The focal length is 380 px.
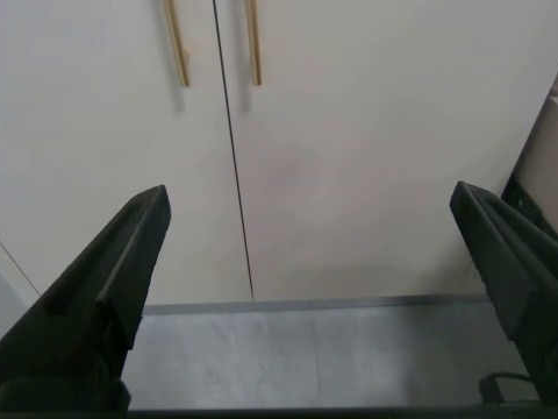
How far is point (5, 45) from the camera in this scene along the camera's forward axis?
16.44 inches

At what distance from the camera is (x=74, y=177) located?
0.541 metres

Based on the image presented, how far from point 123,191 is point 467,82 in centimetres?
49.3

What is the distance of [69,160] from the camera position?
0.521m

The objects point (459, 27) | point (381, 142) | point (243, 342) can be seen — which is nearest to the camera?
point (459, 27)

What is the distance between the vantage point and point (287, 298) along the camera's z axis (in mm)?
775

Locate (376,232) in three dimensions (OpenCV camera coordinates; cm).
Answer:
(16.8, 3.9, 64.9)

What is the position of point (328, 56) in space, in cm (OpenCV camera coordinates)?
(5.8, -17.8, 44.1)

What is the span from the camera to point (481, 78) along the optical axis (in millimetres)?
467

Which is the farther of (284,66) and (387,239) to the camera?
(387,239)

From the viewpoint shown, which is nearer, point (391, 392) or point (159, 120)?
point (159, 120)

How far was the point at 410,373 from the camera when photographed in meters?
0.771

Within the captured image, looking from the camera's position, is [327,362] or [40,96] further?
[327,362]

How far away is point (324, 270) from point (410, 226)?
0.180 m

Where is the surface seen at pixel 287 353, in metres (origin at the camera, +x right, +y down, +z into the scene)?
(0.020, 0.309, 0.811)

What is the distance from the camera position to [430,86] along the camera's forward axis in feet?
1.545

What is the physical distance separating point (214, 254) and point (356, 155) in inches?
11.92

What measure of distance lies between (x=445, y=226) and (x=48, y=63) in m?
0.621

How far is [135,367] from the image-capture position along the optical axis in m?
0.794

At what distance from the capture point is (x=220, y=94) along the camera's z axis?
47.0 centimetres

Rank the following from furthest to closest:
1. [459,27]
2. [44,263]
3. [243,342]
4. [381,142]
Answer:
[243,342] → [44,263] → [381,142] → [459,27]

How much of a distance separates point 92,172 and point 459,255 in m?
0.641

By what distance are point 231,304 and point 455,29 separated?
0.684 metres
